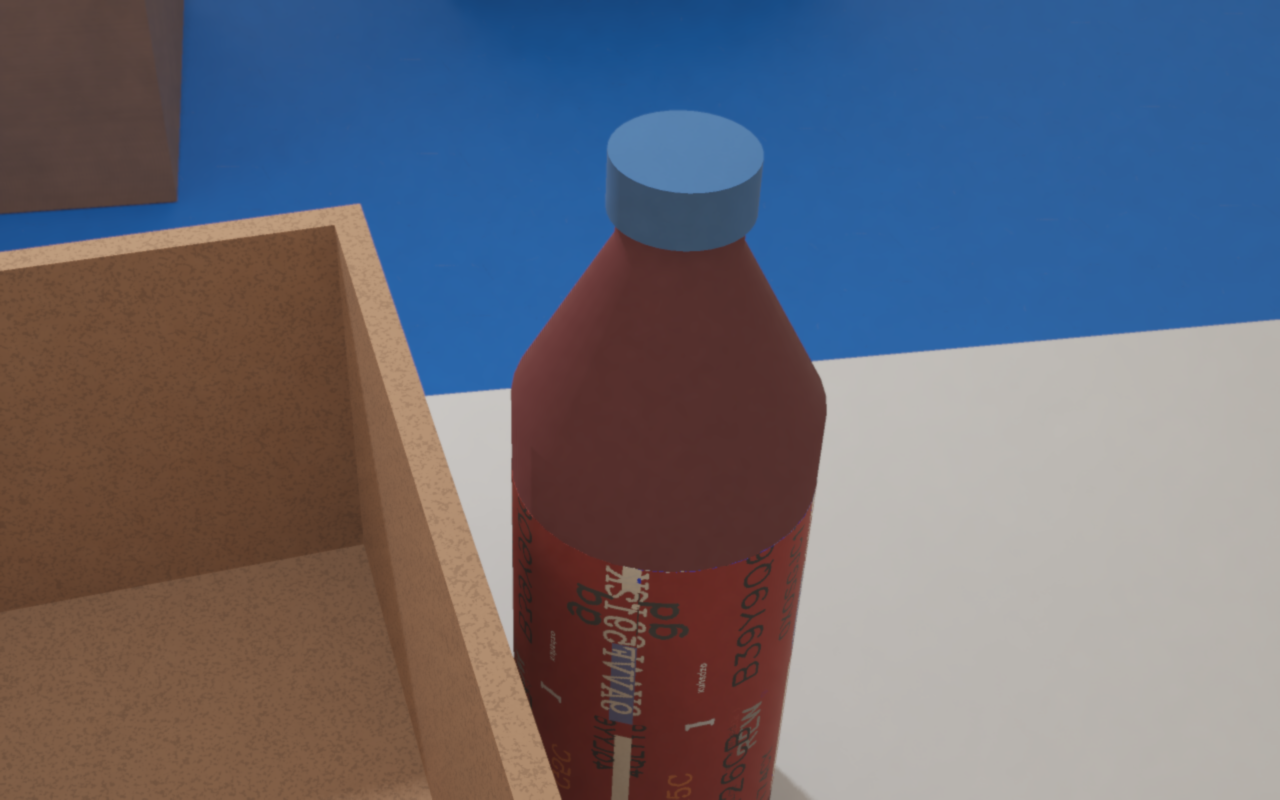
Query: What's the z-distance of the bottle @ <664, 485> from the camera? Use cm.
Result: 33.2 cm from the camera.
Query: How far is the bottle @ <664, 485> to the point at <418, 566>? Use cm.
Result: Looks like 7.7 cm.
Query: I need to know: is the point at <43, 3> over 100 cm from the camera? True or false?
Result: True
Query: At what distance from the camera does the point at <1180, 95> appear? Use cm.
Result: Somewhere near 205.3 cm.
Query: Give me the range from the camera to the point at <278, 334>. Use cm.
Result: That's 45.2 cm.
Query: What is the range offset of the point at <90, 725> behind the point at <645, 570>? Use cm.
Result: 10.8 cm farther.
